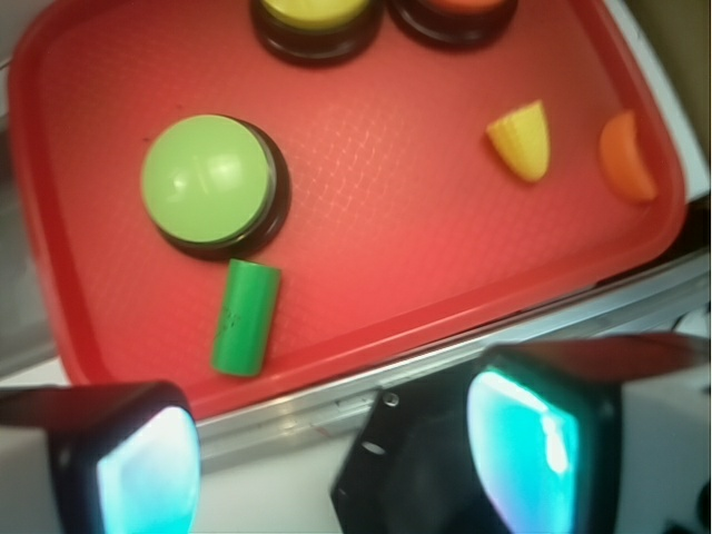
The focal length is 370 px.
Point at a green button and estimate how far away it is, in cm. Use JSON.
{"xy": [206, 167], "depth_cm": 19.8}
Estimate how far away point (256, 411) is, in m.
0.211
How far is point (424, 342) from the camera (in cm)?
20.9
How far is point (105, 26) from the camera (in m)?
0.245
